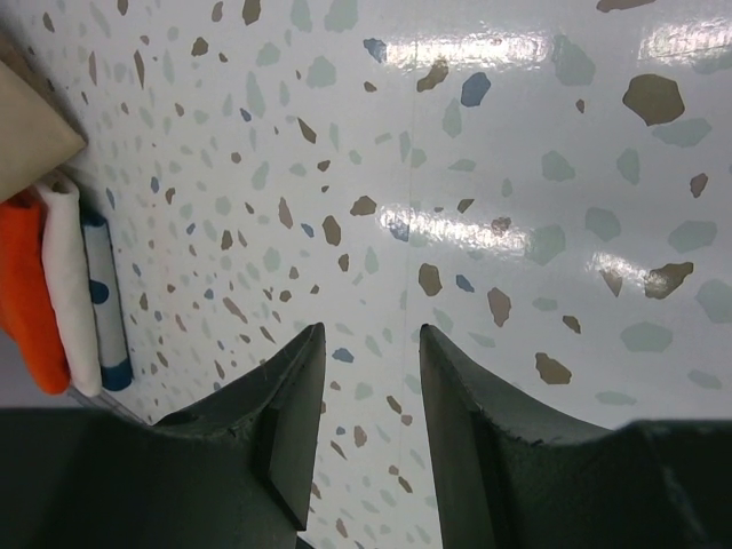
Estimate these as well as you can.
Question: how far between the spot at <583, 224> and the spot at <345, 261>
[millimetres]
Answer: Approx. 140 millimetres.

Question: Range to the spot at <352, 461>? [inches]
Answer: Approx. 13.6 inches.

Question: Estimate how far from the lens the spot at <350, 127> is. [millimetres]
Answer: Approx. 246 millimetres.

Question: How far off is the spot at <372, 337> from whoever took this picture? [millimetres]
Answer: Approx. 289 millimetres.

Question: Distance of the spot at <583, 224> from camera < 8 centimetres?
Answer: No.

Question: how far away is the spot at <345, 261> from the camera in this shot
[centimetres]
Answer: Approx. 28.0 centimetres.

